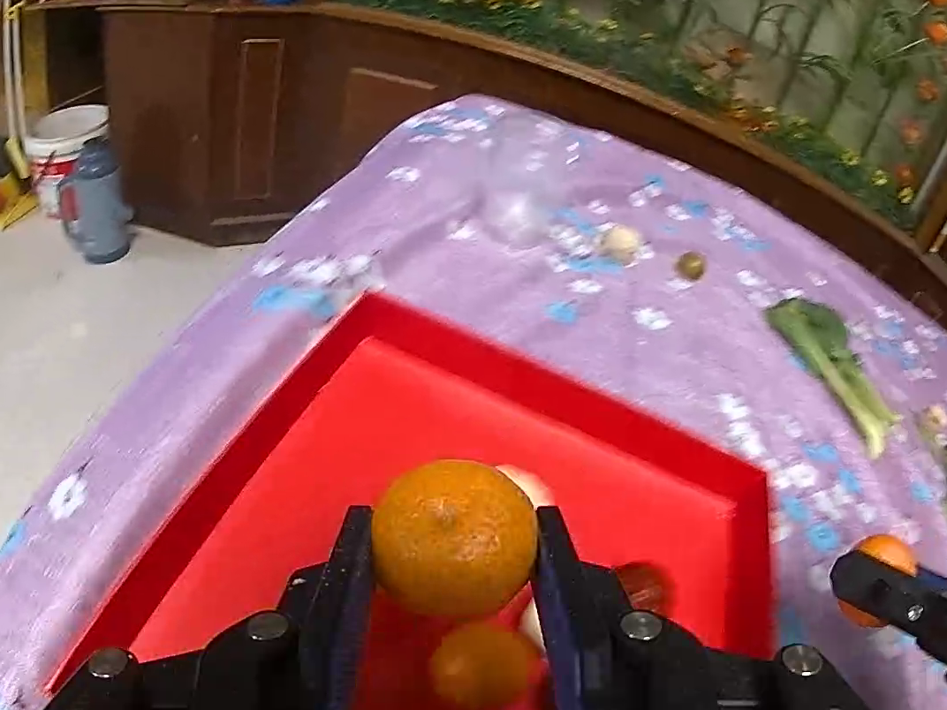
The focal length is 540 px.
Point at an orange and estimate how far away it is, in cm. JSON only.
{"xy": [453, 527], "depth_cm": 10.2}
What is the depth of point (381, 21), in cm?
108.4
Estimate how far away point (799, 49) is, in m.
0.970
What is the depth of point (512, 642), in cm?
17.0
